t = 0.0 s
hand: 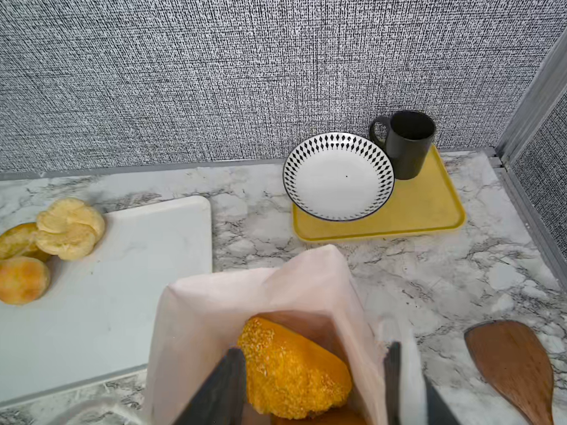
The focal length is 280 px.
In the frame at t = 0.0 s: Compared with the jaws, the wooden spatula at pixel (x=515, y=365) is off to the right.
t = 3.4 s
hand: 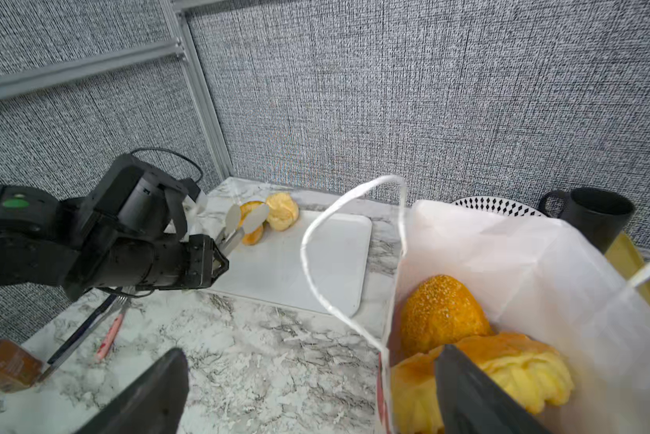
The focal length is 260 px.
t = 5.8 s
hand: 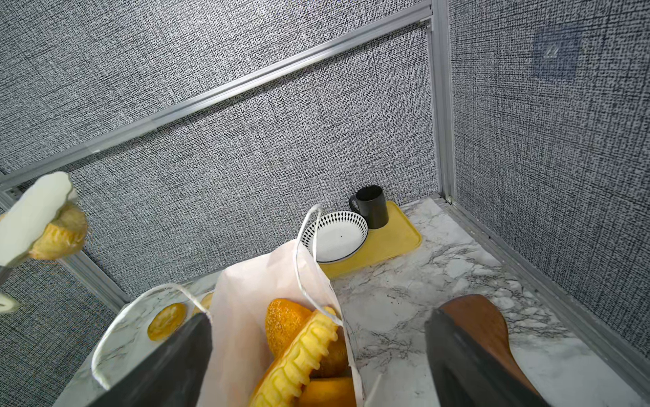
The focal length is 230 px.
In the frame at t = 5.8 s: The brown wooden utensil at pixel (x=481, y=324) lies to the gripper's right.
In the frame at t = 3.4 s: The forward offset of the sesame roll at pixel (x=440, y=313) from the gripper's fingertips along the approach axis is 13.5 cm.
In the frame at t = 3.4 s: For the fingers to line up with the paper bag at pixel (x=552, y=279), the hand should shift 19.8 cm right.
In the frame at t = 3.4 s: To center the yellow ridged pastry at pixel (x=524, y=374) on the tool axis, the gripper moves 15.1 cm right and 8.9 cm down.
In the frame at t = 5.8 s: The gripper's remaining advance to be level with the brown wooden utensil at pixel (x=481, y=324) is 20.3 cm.
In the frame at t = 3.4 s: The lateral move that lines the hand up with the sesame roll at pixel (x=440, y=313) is 13.1 cm right.
